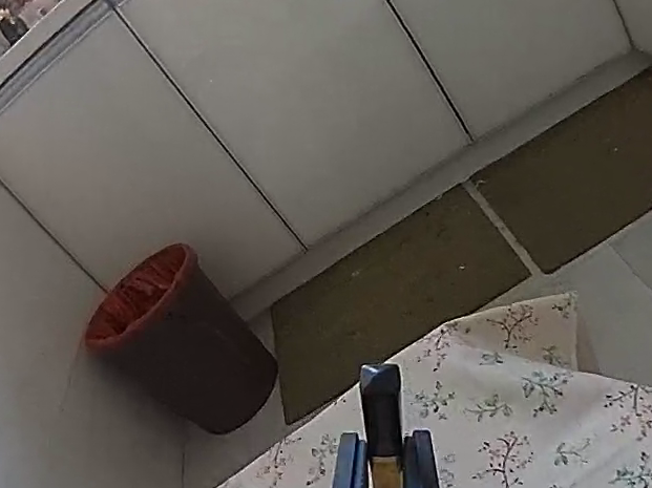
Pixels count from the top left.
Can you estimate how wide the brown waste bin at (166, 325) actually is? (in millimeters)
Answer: approximately 222 millimeters
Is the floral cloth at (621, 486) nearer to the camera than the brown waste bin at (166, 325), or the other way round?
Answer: the floral cloth
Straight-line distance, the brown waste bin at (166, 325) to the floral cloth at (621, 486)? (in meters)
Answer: approximately 0.812 meters
